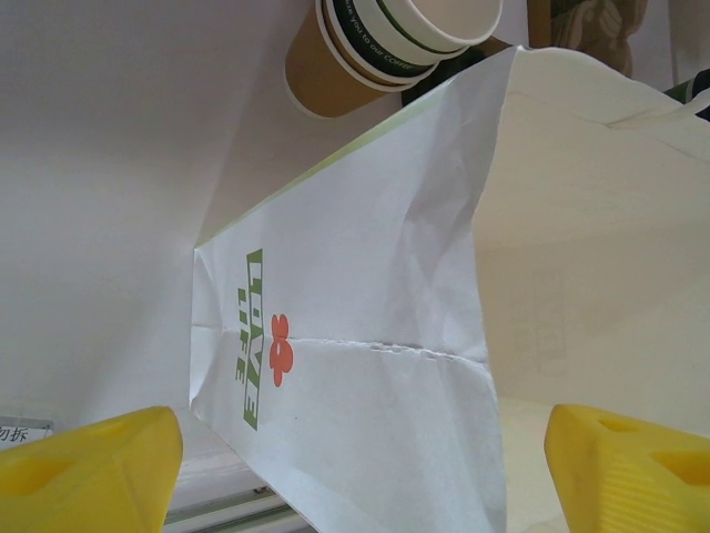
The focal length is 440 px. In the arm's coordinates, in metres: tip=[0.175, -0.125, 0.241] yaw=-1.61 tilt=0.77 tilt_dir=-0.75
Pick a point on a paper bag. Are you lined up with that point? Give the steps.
Paper bag: pixel (341, 347)
Where the gripper would land if lowered vertically: (363, 428)
Gap right in the image ~ 0.010 m (measured in the arm's xy plane; from this camera angle, the point appears left of the landing spot)
Gap up in the image ~ 0.015 m
Image right, in the arm's axes = (cos(yaw), sin(yaw)) = (cos(-1.61), sin(-1.61)) = (-0.039, -0.999)
Image up, in the arm's axes = (-sin(yaw), cos(yaw)) = (0.999, -0.039)
Move = gap right * image right + gap up * image up = 0.010 * (-0.039, -0.999) + 0.015 * (0.999, -0.039) = (0.015, -0.011) m
Goal = tip + move = (0.175, -0.125) + (0.015, -0.011) = (0.190, -0.136) m
Distance to move = sqrt(0.015**2 + (-0.011)**2) = 0.019 m
Lined up (within 0.02 m)? 0.019 < 0.02, so yes
